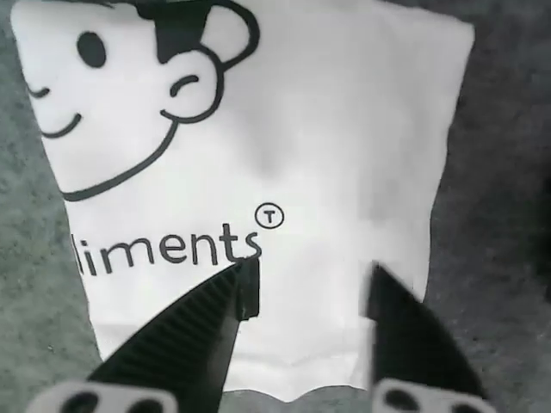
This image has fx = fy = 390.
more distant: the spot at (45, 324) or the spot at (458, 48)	the spot at (45, 324)
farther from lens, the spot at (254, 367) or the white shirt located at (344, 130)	the spot at (254, 367)
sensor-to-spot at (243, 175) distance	153 millimetres
